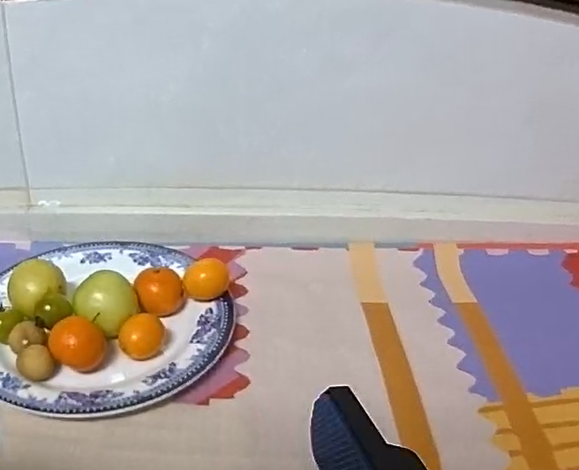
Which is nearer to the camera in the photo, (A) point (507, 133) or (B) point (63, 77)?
(B) point (63, 77)

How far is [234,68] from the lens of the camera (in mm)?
448

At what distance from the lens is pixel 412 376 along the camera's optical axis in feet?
1.265

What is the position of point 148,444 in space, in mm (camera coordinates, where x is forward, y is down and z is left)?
(308, 129, 82)

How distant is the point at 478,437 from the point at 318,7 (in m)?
0.349

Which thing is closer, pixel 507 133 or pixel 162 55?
pixel 162 55

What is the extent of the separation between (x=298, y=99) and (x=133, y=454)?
0.318m

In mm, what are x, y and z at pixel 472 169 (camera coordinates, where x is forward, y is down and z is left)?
(514, -63, -183)

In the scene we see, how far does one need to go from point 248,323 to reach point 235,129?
0.562ft

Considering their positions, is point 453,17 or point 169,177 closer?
point 453,17

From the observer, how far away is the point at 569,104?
1.599 feet

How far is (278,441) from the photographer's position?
12.71 inches

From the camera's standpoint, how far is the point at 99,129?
46.2cm

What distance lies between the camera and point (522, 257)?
0.529m

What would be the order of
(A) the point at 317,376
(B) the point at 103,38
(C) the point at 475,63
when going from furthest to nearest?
1. (C) the point at 475,63
2. (B) the point at 103,38
3. (A) the point at 317,376

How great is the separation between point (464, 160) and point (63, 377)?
1.325 feet

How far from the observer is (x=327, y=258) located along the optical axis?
0.504 meters

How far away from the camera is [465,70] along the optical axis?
465mm

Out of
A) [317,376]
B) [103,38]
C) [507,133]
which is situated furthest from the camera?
[507,133]

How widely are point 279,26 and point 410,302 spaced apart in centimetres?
25.8

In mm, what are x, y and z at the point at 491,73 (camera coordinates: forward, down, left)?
(469, -146, -194)

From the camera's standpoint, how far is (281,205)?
50.9 centimetres

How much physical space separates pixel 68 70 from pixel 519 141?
0.430m
